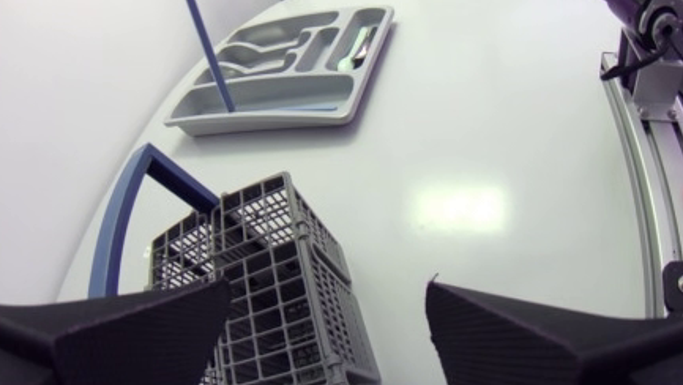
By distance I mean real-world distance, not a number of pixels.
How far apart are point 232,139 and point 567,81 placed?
0.498 m

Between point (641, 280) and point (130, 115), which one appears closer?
point (641, 280)

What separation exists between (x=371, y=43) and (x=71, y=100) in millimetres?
613

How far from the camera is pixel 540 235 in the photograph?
0.289 meters

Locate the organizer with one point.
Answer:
(284, 67)

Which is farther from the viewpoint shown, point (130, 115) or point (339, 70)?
point (130, 115)

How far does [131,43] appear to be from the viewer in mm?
697

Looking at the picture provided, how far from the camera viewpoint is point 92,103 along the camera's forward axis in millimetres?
623

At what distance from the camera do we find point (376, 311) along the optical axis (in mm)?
311

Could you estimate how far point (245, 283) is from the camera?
9.21 inches

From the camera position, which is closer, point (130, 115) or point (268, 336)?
point (268, 336)

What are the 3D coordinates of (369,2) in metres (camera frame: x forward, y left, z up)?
(0.669, -0.059, 0.396)

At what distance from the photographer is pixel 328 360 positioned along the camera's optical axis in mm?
182

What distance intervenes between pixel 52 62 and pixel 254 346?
724mm

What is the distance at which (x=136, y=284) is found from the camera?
1.480 feet

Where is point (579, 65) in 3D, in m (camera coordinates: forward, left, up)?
(0.378, -0.317, 0.170)

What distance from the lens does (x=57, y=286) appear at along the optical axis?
0.541m

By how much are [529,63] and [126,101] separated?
0.807 m
